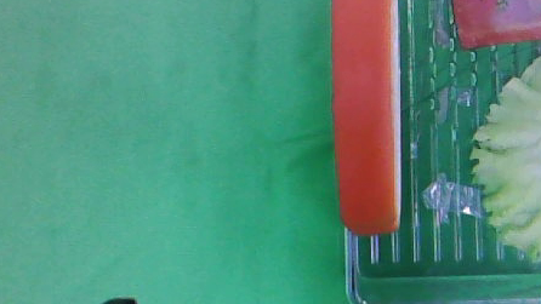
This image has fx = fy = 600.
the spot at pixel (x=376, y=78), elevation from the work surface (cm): 13
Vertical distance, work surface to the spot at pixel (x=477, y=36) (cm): 0
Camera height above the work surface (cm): 31
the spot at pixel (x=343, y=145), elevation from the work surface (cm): 13
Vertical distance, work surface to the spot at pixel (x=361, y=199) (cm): 12
